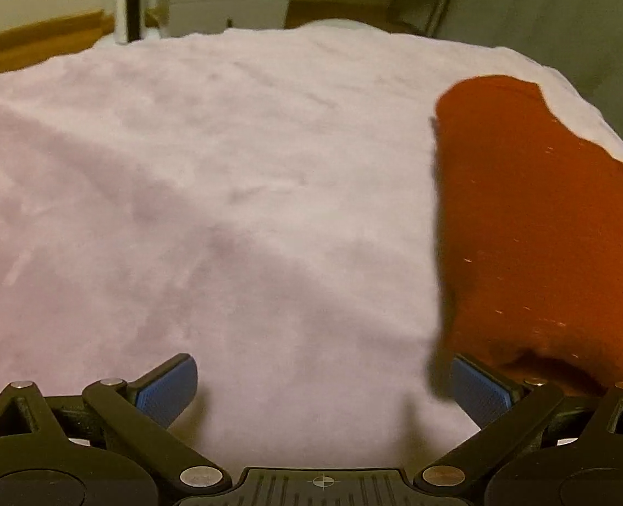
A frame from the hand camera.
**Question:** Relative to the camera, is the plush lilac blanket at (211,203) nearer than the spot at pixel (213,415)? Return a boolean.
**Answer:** false

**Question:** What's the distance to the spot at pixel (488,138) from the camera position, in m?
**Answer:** Close to 0.266m.

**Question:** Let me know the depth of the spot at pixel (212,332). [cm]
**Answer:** The camera is 21.3cm from the spot at pixel (212,332).

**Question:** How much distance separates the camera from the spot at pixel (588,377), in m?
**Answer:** 0.182m or so.

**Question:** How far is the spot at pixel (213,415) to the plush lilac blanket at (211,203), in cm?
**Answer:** Around 13.0cm, point to point.

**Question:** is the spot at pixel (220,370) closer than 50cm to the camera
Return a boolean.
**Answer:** true

